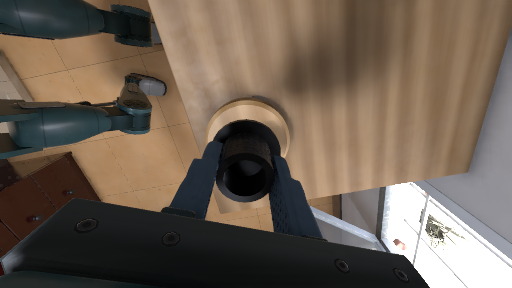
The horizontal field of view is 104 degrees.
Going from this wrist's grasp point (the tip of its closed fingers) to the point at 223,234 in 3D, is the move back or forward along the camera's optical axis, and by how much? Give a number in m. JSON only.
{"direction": "back", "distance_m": 0.093}

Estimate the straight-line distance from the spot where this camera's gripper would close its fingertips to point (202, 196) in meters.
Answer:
0.07

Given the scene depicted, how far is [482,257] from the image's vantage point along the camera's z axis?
1797 mm

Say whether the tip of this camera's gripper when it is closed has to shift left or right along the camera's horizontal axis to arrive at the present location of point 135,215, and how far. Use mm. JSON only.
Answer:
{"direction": "left", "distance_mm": 26}

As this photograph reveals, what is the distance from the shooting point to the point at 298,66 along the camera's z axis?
33.3 centimetres

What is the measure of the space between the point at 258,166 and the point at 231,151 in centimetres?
3.4

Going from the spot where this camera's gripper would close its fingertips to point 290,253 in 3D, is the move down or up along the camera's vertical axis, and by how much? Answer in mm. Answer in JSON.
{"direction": "down", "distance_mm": 20}

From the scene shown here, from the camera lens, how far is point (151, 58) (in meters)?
1.04

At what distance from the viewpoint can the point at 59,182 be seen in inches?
44.29

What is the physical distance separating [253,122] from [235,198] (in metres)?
0.06

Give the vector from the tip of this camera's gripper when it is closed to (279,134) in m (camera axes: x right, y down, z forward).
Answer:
(0.048, -0.029, 0.193)

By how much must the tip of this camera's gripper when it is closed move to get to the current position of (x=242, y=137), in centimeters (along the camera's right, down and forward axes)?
(-0.2, -1.7, -0.9)

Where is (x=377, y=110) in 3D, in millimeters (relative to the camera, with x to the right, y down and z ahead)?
(223, -61, 368)

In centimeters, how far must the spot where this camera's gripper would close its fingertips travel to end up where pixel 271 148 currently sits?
2.3

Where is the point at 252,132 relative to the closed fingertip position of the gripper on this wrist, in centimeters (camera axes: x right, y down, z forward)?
(0.5, -2.1, 0.0)

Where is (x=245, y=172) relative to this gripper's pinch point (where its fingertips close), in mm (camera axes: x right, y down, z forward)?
(0, 10, 3)

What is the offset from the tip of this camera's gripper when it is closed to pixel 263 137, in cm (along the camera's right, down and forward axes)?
(1.4, -1.7, 0.2)

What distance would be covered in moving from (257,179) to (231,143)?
0.108 feet

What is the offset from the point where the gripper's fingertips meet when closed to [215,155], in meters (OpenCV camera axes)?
(-0.017, -0.005, -0.026)

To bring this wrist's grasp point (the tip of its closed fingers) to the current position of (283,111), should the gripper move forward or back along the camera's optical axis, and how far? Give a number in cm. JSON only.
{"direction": "forward", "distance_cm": 21.1}
